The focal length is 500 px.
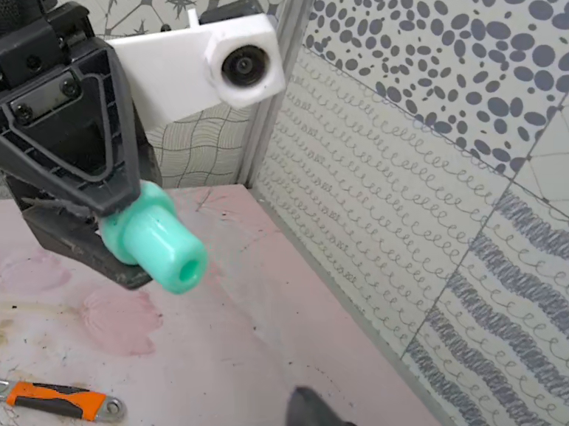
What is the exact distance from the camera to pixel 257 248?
0.843m

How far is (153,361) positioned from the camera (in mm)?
600

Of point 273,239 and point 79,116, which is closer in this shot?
point 79,116

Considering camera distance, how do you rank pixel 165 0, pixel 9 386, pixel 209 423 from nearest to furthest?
pixel 9 386 → pixel 209 423 → pixel 165 0

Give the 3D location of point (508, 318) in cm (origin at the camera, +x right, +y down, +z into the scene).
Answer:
(22.3, 10.0, 67.9)

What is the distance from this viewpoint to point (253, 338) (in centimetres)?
69.2

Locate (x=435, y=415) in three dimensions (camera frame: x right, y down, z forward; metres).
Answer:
(0.163, 0.224, 0.741)

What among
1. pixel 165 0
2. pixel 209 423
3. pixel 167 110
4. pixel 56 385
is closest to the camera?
pixel 167 110

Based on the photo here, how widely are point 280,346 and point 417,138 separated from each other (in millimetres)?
309

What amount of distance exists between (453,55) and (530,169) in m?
0.149

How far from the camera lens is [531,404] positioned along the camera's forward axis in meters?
0.674

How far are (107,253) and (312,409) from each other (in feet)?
0.336

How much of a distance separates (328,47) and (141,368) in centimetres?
53.7

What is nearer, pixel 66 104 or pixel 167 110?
pixel 66 104

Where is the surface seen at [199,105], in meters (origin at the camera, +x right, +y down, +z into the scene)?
(-0.040, -0.048, 0.237)

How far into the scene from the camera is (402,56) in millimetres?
738

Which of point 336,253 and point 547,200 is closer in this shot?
point 547,200

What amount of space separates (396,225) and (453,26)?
0.818 ft

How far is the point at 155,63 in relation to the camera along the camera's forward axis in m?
0.220

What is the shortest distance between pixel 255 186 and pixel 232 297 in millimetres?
325

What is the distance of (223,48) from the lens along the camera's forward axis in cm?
22.1

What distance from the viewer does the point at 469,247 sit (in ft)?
2.303

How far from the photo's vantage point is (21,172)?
165mm
